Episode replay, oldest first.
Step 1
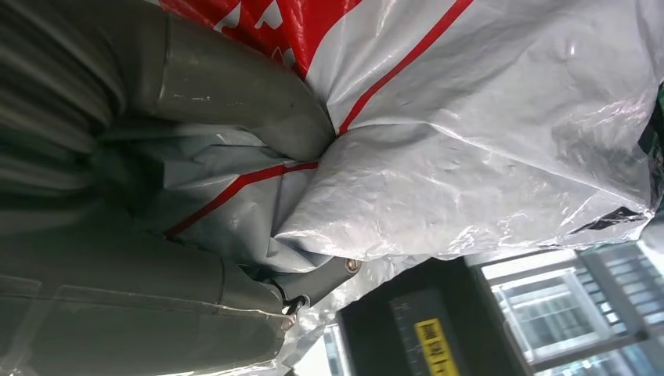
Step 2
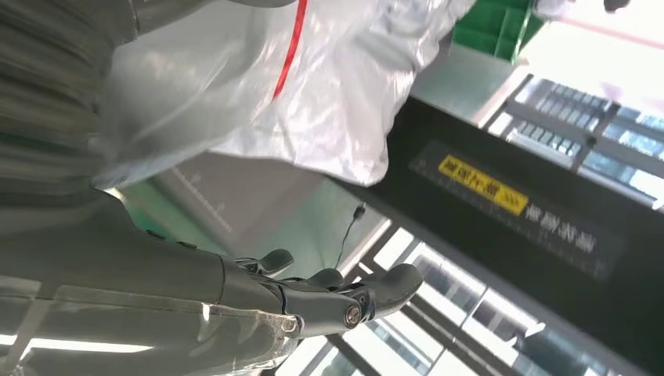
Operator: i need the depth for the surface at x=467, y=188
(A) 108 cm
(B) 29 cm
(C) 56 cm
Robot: B
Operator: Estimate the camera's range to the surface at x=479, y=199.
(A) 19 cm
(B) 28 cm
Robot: B
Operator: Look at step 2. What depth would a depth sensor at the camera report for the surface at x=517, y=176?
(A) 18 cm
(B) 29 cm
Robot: B
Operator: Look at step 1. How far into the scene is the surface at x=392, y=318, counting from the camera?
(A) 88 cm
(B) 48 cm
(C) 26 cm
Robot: C
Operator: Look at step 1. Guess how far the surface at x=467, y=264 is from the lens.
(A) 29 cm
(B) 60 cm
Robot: A
